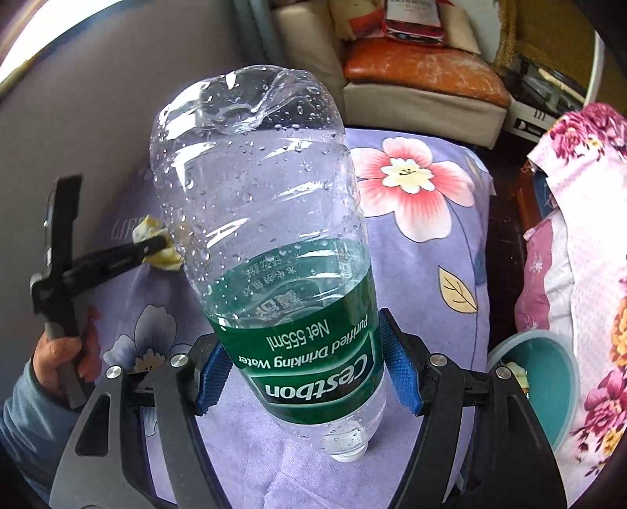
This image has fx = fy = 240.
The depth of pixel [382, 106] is 74.6 cm.
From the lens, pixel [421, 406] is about 6.1 cm away.
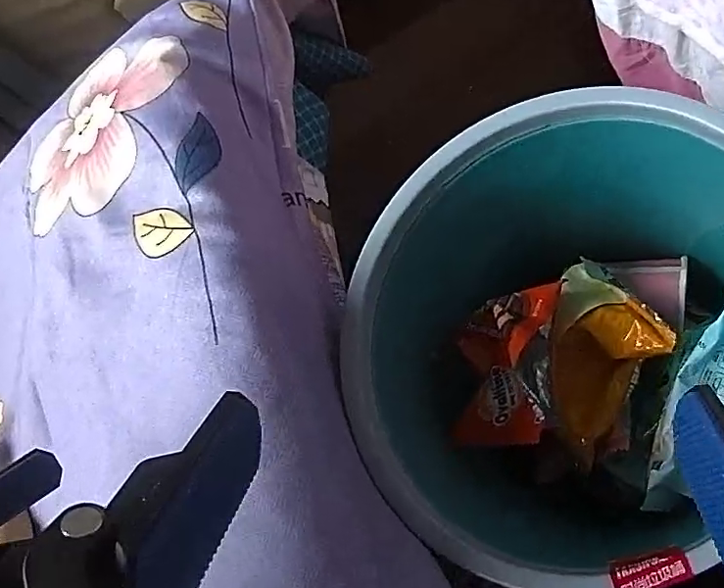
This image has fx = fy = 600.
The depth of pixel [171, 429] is 27.2 cm.
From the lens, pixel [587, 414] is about 32.6 cm away.
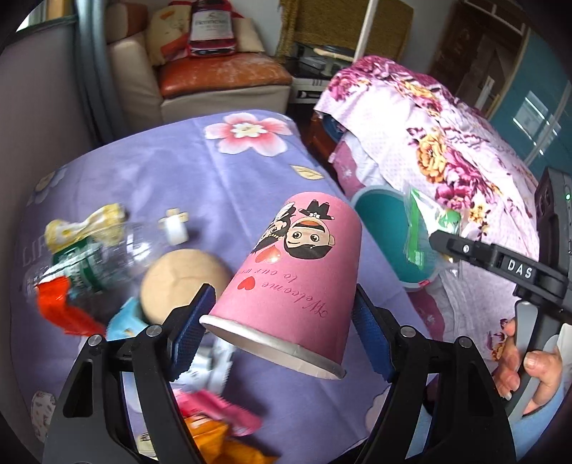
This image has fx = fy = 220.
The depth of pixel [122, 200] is 26.2 cm.
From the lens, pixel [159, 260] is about 20.6 cm away.
